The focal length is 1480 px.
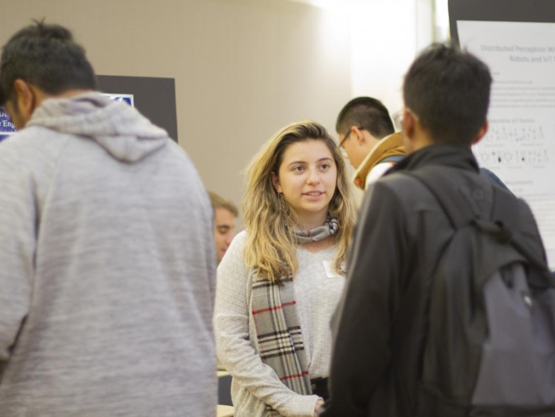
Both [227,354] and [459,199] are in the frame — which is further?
[227,354]

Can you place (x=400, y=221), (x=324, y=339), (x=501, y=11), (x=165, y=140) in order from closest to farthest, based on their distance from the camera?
1. (x=400, y=221)
2. (x=165, y=140)
3. (x=324, y=339)
4. (x=501, y=11)

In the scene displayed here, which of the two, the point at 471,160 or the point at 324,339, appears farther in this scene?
the point at 324,339

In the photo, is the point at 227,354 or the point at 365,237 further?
the point at 227,354

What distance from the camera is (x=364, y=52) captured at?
11.1 m

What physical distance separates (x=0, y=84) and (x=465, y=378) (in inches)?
49.0

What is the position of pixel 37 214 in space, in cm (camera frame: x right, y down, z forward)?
(-47, 1, 288)

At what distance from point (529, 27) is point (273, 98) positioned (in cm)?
292

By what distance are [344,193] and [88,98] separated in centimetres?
213

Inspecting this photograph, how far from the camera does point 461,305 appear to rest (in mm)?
2638

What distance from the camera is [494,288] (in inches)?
103

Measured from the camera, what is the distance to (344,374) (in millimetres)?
2795

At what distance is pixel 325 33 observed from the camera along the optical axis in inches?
440

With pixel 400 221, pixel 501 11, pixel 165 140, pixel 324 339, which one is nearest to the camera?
pixel 400 221

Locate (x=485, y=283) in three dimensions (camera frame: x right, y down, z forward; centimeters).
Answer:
(37, 13, 262)

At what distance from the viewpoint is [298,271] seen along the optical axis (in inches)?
187

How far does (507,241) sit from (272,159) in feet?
7.87

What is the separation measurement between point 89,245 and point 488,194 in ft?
2.56

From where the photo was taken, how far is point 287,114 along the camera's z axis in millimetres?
10828

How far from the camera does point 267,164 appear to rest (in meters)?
5.08

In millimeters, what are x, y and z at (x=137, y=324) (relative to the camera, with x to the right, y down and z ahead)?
(-280, 231, 2962)

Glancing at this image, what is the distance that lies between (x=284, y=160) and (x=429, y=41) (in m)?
5.17

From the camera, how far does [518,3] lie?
8.11 m
